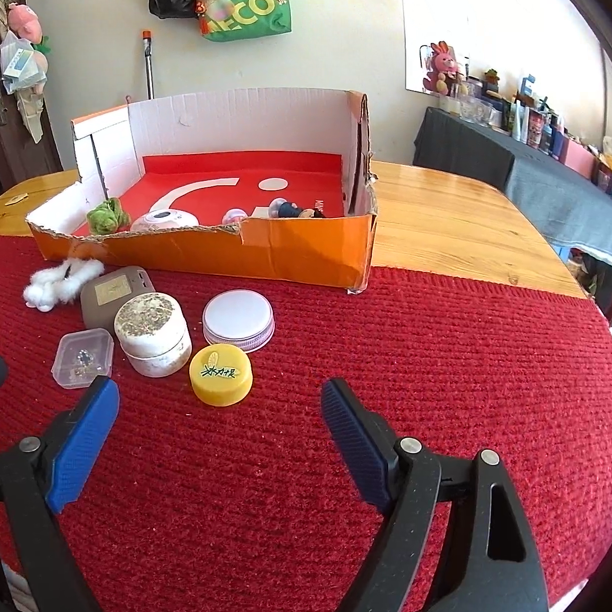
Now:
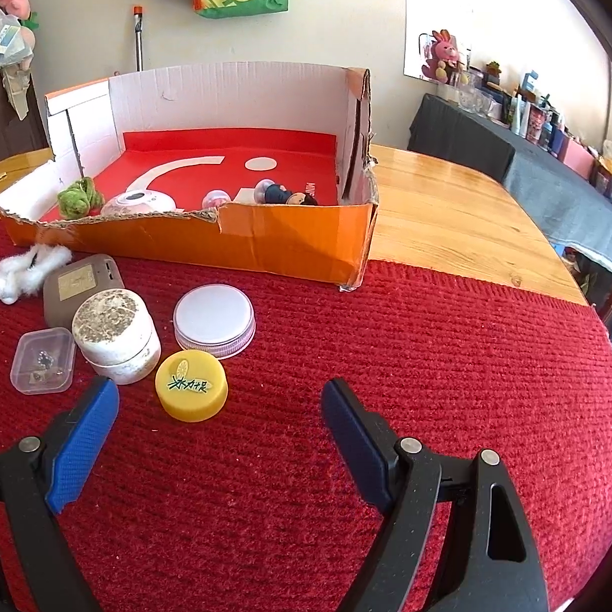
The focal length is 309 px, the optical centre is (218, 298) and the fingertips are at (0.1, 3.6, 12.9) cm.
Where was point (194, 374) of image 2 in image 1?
[224, 363]
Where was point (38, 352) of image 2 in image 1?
[78, 351]
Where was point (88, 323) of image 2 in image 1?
[129, 321]
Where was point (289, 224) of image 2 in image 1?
[301, 235]
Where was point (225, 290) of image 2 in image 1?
[247, 294]
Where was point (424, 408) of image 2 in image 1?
[426, 390]
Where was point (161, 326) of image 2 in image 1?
[191, 327]
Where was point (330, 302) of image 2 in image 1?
[339, 303]
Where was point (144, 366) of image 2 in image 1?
[178, 360]
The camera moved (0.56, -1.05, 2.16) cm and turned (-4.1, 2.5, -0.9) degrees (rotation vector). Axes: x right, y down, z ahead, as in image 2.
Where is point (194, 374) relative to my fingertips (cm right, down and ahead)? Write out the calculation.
Match in image 1: (224, 363)
Lens distortion: small
Without the rotation = (224, 363) rotated by (4.1, -2.5, 0.9) degrees = (210, 340)
Disparity in y = 340 − 374 = -34 px
Pixels from centre = 340 − 298 = 42 px
Depth = (focal length × move down − pixels from centre × move ahead) ÷ disparity = (309 × (-1.05) − 42 × 2.16) ÷ (-34) = (-324.45 − 90.72) ÷ (-34) = -415.17 ÷ (-34) = 12.2 cm
Right of the camera = (x − centre x) × depth ÷ focal length = (194 − 218) × 12.2 ÷ 309 = -0.9 cm
Down from the camera = (y − centre y) × depth ÷ focal length = (374 − 298) × 12.2 ÷ 309 = 3.0 cm
Offset = (right, down, depth) − fingertips = (-0.9, 3.0, 12.2) − (0.1, 3.6, 12.9) = (-1.0, -0.6, -0.7) cm
Is that point where the fingertips would close? yes
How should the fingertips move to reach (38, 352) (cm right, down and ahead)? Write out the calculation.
Match in image 1: (78, 351)
Lens distortion: too large to triangulate
Depth ≈ 13.5 cm
Right of the camera ≈ -9.0 cm
Down from the camera ≈ 2.7 cm
Offset = (right, down, depth) − fingertips = (-9.0, 2.7, 13.5) − (0.1, 3.6, 12.9) = (-9.1, -0.9, 0.6) cm
Is that point where the fingertips would close? no
